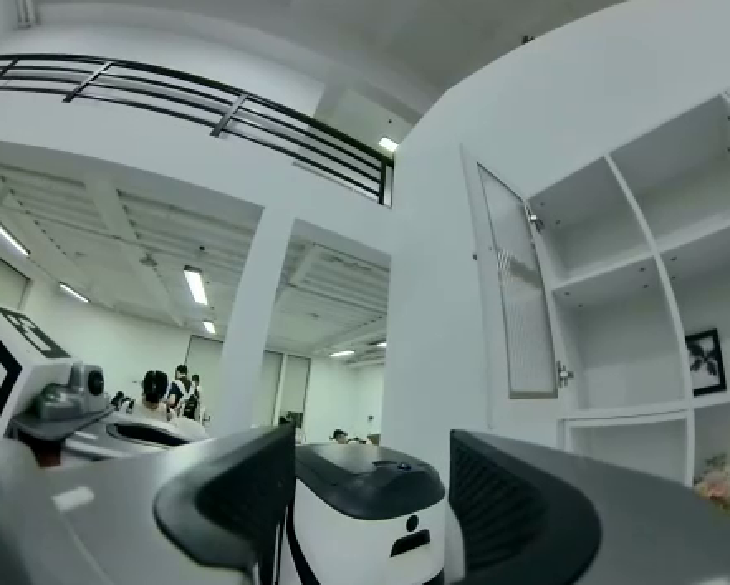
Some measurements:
Hey, which is nearer the camera, the surface at column 254, row 214 or the surface at column 578, row 270?

The surface at column 578, row 270.

Identify whichever of the surface at column 302, row 149 and the surface at column 515, row 123 lies farther from the camera.

The surface at column 302, row 149.

Verify: the surface at column 227, row 363 has smaller depth from the camera than the surface at column 217, row 141.

Yes.

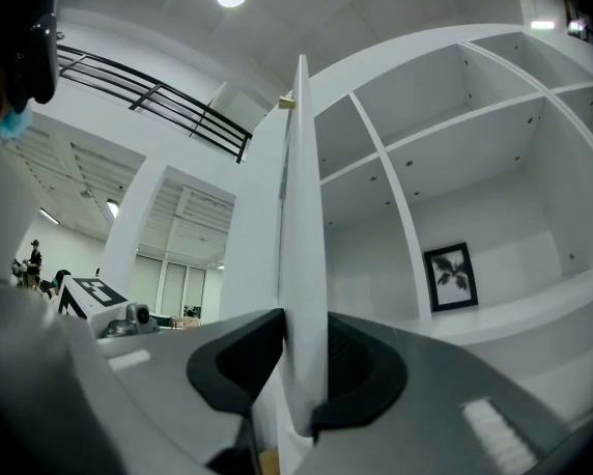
Hey, which is nearer the camera, the surface at column 191, row 145 or the surface at column 160, row 304?

The surface at column 191, row 145.

Identify whichever of the surface at column 173, row 218 and the surface at column 380, row 134 lies farther from the camera.

The surface at column 173, row 218.

Verify: the surface at column 224, row 313 has smaller depth from the camera than the surface at column 221, row 222.

Yes.

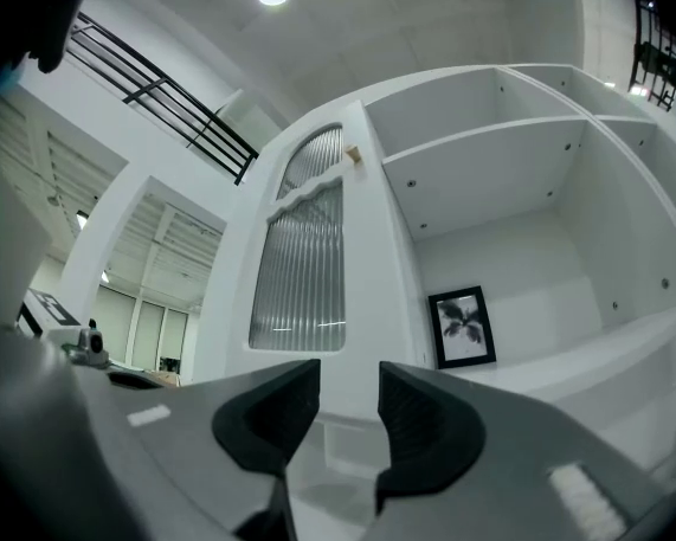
Hey, which is nearer the camera, the surface at column 404, row 306 or the surface at column 455, row 320?

The surface at column 404, row 306.

Identify whichever of the surface at column 400, row 359 and the surface at column 251, row 253 lies farther from the camera.

The surface at column 251, row 253.

Verify: the surface at column 309, row 223 has smaller depth from the camera than the surface at column 251, row 204.

Yes.

